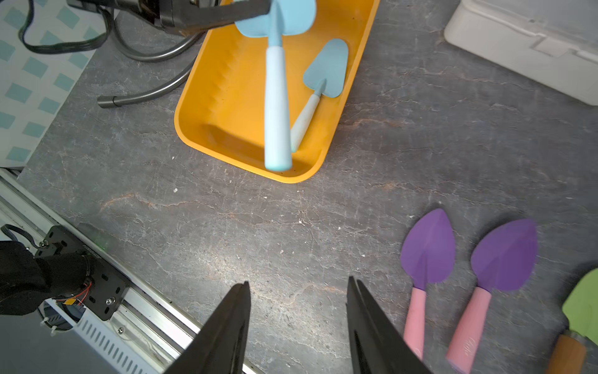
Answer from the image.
Swiping on a touchscreen showing this image from the pink handle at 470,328 straight over to the light blue shovel at 289,18, would the swipe go left or right?
left
If the pink handle were in the middle of the frame, which direction, right or left, would the camera turn to put the light blue shovel at 289,18 there instead?
left
Viewed upside down, would the pink handle look lower in the photo than the purple leaf-bladed shovel at 503,257?
no
If the photo were flipped upside down, which of the purple leaf-bladed shovel at 503,257 or the pink handle would end up nearer the top edge?
the pink handle
